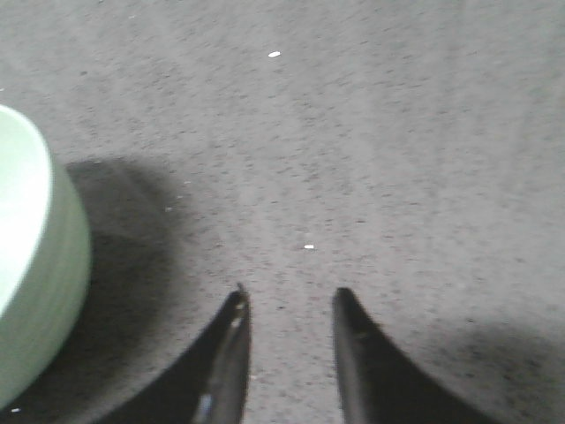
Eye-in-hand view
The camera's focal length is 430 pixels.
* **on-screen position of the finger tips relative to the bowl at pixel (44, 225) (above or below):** Below.
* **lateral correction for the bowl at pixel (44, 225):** Left.
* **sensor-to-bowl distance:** 19.3 centimetres.
